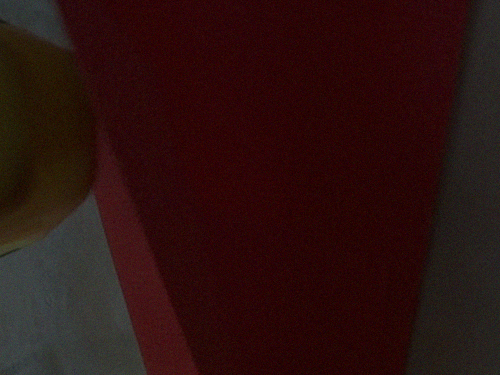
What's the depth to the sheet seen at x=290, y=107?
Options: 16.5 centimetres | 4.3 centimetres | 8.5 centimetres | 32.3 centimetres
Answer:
8.5 centimetres
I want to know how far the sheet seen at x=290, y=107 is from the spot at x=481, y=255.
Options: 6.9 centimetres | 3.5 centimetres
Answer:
3.5 centimetres
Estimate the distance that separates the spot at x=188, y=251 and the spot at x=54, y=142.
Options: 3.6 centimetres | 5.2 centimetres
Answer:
3.6 centimetres
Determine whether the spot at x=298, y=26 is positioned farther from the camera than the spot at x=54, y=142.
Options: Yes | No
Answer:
Yes
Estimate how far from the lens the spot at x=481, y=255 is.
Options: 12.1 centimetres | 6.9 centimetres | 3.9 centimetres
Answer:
6.9 centimetres
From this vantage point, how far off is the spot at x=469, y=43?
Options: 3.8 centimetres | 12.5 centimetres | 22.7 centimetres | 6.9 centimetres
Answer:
6.9 centimetres
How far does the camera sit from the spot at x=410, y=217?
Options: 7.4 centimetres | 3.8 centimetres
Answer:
7.4 centimetres
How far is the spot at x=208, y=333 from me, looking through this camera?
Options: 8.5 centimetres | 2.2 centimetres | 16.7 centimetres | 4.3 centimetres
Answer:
8.5 centimetres
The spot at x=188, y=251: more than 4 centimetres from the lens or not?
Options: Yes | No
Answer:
Yes
